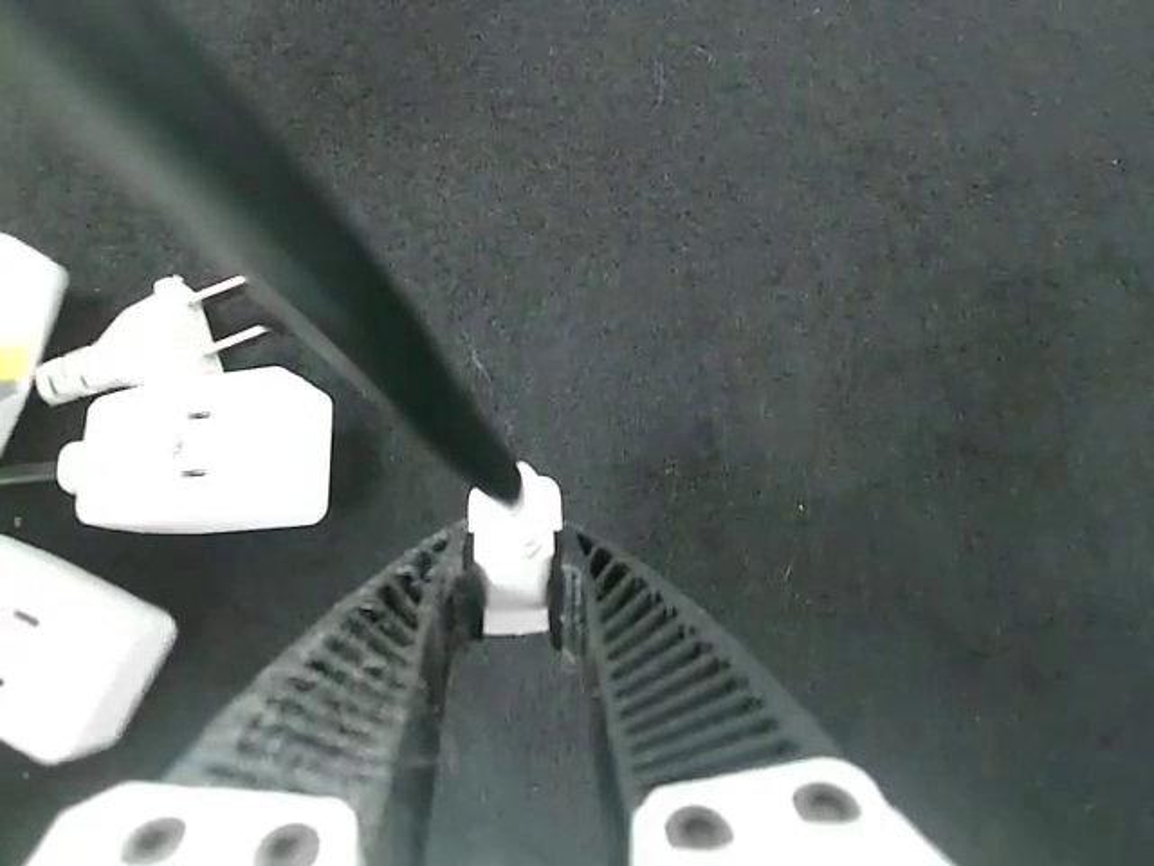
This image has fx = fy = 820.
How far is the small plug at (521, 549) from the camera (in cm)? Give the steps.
Actual size ≈ 1.2 cm
Opposite edges: (473, 549), (554, 549)
Size in pixels = 554 − 473 = 81 px
Distance = focal length × actual size ÷ size in pixels = 820 × 1.2 ÷ 81 = 12.1 cm
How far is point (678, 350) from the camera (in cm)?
19.5
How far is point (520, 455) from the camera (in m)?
0.187
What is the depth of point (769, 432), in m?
0.190
